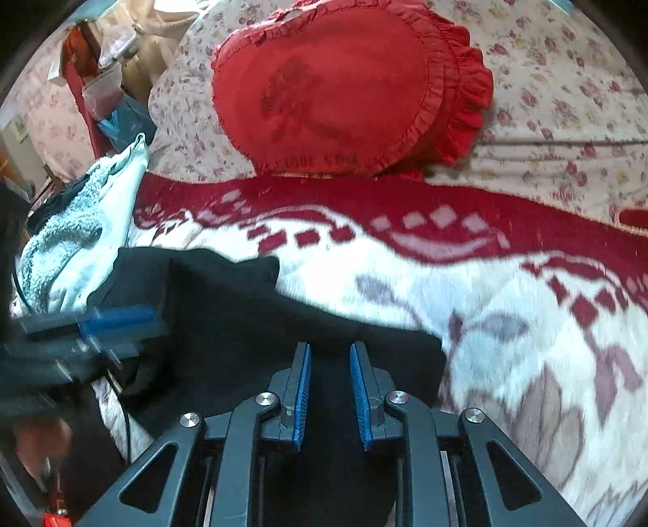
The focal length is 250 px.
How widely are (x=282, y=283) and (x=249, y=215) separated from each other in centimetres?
12.4

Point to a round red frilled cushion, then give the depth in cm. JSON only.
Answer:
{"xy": [344, 89], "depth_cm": 22.1}

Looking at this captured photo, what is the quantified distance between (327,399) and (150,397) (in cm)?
11.8

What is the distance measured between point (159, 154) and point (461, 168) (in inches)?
28.45

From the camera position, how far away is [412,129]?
235 millimetres

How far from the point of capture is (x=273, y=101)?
0.260 metres

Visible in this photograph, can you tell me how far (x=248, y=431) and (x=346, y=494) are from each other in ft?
0.188

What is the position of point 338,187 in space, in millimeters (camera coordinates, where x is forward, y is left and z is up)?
(268, -15, 112)

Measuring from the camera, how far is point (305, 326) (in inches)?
5.31

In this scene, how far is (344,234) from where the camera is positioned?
212mm

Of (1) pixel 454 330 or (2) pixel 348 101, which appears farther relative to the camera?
(2) pixel 348 101

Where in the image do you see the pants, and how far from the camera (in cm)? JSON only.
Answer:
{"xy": [227, 308], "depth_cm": 14.3}

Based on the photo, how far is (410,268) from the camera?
0.174 meters

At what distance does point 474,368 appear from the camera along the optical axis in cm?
11.4

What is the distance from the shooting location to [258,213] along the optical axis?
271mm

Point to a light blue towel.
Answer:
(73,243)

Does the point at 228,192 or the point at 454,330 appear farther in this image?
the point at 228,192

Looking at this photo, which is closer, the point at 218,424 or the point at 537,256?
the point at 218,424

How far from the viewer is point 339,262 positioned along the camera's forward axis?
19.1 centimetres

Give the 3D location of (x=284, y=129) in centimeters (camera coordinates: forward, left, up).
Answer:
(28.7, 5.5, 21.4)
